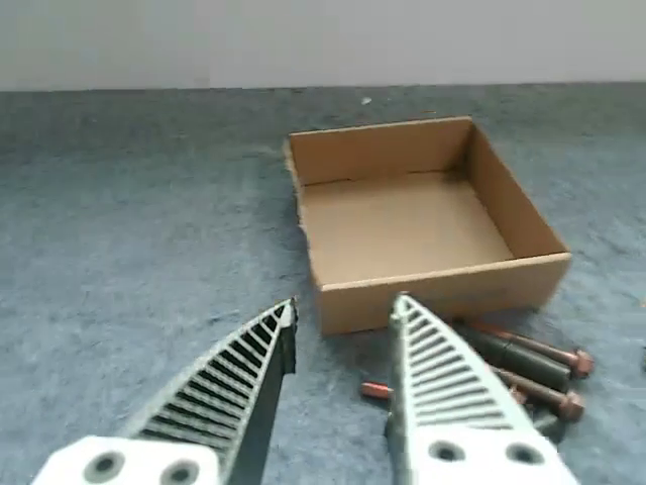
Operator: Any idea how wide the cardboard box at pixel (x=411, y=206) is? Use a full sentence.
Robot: The physical width of the cardboard box at pixel (x=411, y=206) comes out to 16.1 cm.
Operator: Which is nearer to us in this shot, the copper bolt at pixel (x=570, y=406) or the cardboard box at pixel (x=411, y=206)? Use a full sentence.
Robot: Checking the copper bolt at pixel (x=570, y=406) against the cardboard box at pixel (x=411, y=206), the one with less depth is the copper bolt.
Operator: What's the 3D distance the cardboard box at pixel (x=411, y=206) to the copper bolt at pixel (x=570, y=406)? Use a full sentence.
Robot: Measured in 3D, the distance from the cardboard box at pixel (x=411, y=206) to the copper bolt at pixel (x=570, y=406) is 18.2 cm.
